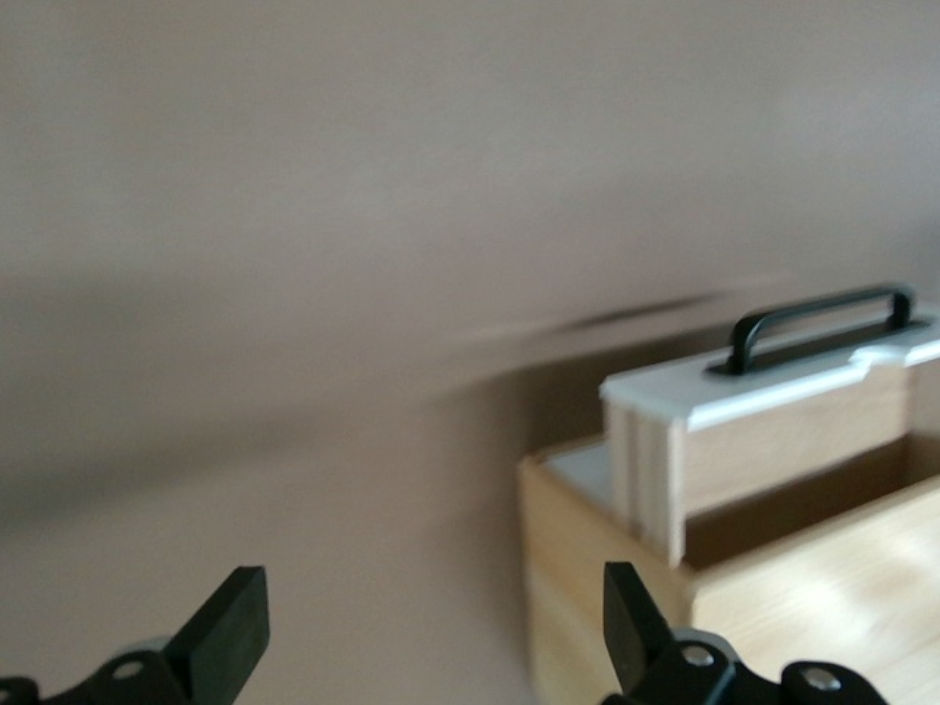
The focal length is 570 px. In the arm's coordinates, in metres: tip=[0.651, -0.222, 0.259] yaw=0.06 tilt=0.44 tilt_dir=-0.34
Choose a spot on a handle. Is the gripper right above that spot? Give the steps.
Handle: pixel (745, 331)
Where the gripper would land: (310, 363)
Gap right in the picture ≈ 0.255 m
Gap up in the picture ≈ 0.024 m
Picture right, in the arm's axes = (cos(yaw), sin(yaw)) = (cos(0.06), sin(0.06)) = (0.998, 0.060)
Picture up, in the arm's axes = (-sin(yaw), cos(yaw)) = (-0.060, 0.998)
Move = gap right × picture right + gap up × picture up = 0.255 × (0.998, 0.060) + 0.024 × (-0.060, 0.998) = (0.253, 0.039) m
Target = tip + move = (0.651, -0.222) + (0.253, 0.039) = (0.904, -0.183) m
Distance to move = √(0.253² + 0.039²) = 0.256 m
Lined up (within 0.02 m)? 0.256 ≥ 0.02, so no
